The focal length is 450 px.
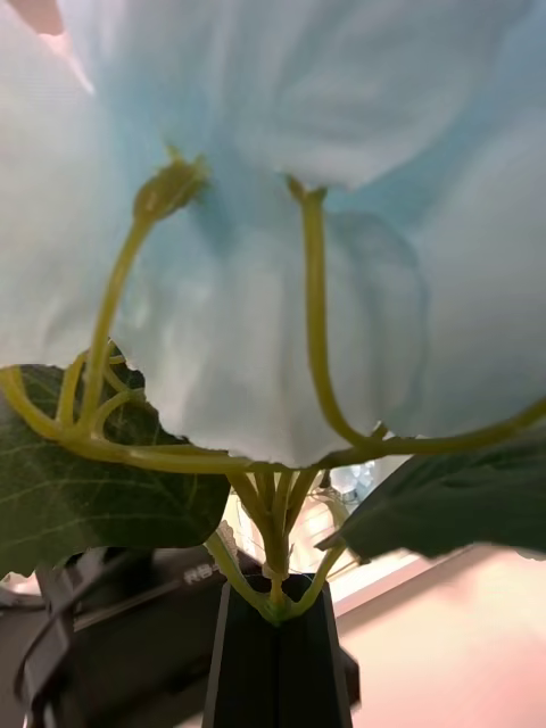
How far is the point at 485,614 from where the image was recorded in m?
0.488

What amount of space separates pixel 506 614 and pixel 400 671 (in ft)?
0.425

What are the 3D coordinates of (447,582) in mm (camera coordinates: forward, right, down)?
(546, 222, 268)

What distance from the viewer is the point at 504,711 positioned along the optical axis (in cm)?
40.2

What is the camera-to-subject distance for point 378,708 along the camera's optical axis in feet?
1.481

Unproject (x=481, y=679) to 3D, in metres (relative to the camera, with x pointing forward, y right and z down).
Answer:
(0.432, 0.210, 0.308)

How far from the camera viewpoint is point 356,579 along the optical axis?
60.1 cm

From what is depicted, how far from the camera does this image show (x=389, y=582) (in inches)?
21.88

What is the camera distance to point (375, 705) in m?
0.454

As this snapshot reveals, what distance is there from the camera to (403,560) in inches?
22.02

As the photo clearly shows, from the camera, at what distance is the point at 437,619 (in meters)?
0.508

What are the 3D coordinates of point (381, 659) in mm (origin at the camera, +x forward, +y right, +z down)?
(495, 128, 329)

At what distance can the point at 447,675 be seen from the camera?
450mm
